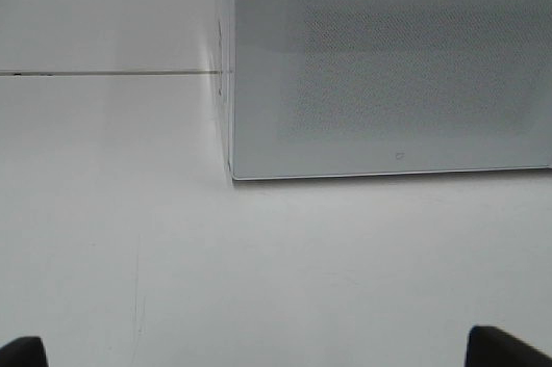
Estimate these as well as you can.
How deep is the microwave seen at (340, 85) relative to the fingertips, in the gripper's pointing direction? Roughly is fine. 0.39 meters
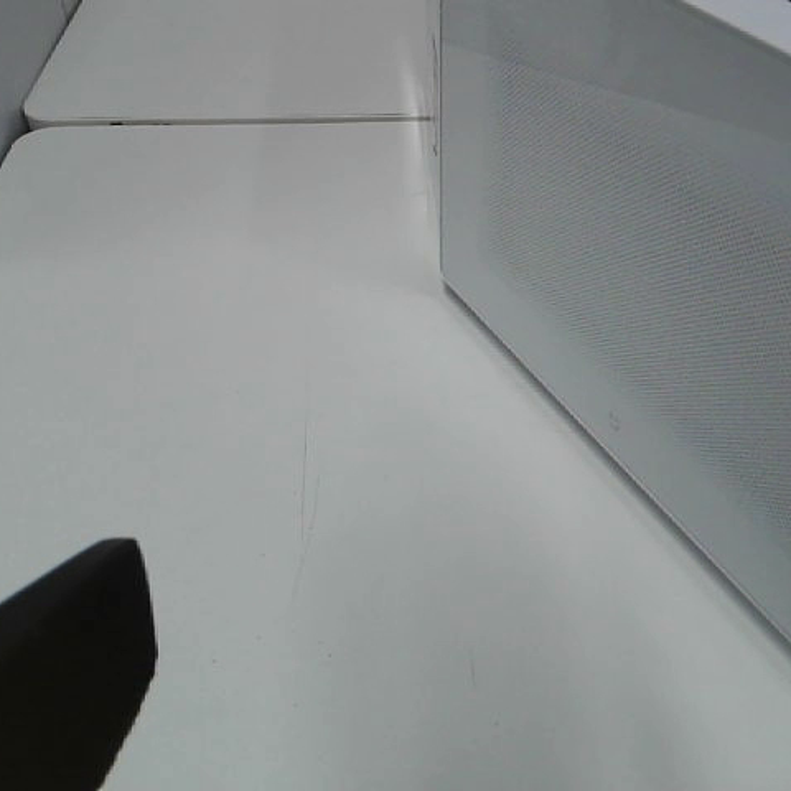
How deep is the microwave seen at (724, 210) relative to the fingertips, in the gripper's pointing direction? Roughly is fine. 0.21 meters
